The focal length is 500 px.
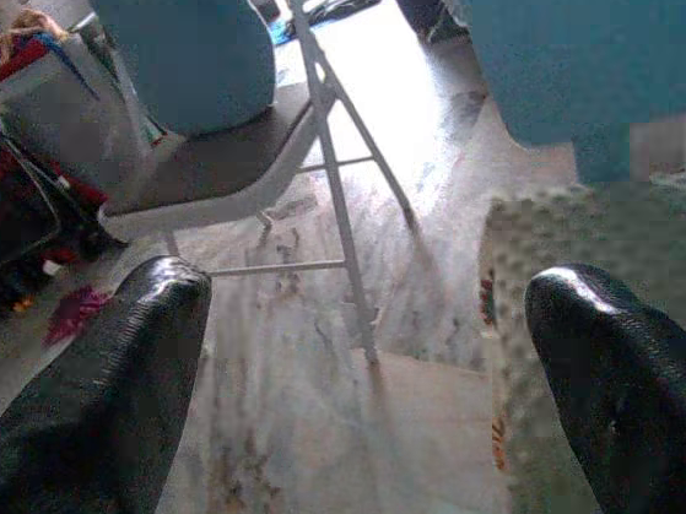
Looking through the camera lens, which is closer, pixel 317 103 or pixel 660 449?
pixel 660 449

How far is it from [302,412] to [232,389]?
185 mm

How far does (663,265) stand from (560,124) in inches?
5.82

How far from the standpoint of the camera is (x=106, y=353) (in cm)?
6.6

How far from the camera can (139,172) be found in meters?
0.93

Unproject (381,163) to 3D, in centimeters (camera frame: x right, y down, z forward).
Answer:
(8.3, -20.0, 107.9)

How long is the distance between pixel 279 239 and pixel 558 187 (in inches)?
36.64

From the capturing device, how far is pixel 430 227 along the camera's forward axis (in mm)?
1128

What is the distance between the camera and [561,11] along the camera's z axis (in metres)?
0.39

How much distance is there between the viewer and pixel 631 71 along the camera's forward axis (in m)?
0.40

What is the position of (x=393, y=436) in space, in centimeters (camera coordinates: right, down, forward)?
(8.5, 30.0, 83.3)

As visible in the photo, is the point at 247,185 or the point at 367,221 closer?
the point at 247,185

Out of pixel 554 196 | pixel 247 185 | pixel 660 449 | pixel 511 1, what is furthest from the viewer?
pixel 247 185

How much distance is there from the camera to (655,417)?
62 mm

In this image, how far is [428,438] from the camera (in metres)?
0.81

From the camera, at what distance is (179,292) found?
0.09 metres

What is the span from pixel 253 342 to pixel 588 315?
3.477 ft

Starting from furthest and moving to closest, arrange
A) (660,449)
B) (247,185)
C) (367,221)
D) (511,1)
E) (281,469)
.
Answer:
(367,221) > (281,469) > (247,185) > (511,1) > (660,449)

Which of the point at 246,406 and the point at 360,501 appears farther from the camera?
the point at 246,406

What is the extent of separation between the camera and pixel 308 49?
81.8 centimetres

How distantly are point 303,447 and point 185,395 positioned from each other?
851 millimetres

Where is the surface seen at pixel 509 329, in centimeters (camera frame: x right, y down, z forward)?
(13.2, 5.8, 39.6)

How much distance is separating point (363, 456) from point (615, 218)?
58.2 cm
